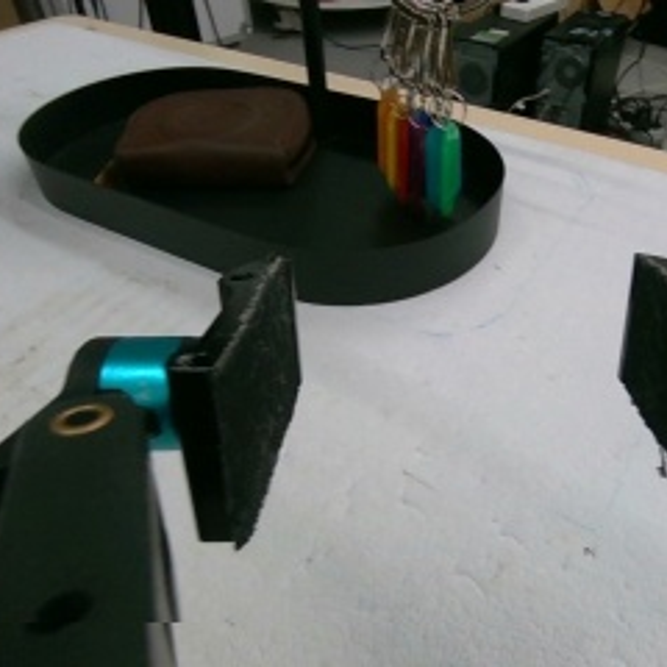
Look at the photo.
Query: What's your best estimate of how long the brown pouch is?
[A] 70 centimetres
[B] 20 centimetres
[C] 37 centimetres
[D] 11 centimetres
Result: [D]
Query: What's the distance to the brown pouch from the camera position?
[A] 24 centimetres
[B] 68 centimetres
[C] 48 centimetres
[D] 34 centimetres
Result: [D]
